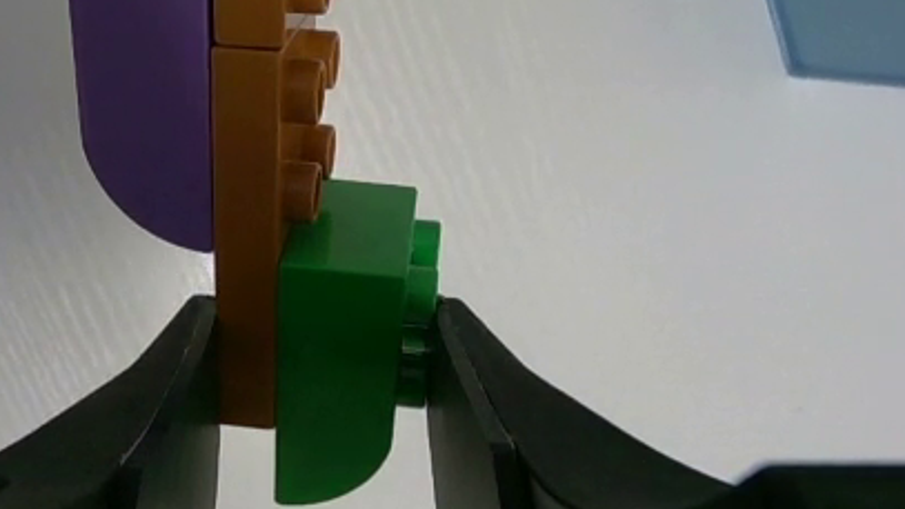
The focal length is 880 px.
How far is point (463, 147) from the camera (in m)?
0.274
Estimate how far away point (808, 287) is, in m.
0.328
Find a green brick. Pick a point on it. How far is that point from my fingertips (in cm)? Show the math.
Where the fingertips would meet: at (326, 313), depth ≈ 14.9 cm
Green brick: at (359, 270), depth ≈ 12.6 cm
Forward = object depth - fingertip depth = 12.6 - 14.9 = -2.3 cm
Right of the fingertips ≈ 0.5 cm
Down from the fingertips ≈ -1.0 cm
Distance = √(forward² + right² + down²) = √((-2.3)² + 0.5² + (-1.0)²) = 2.6 cm
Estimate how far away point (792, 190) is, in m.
0.317
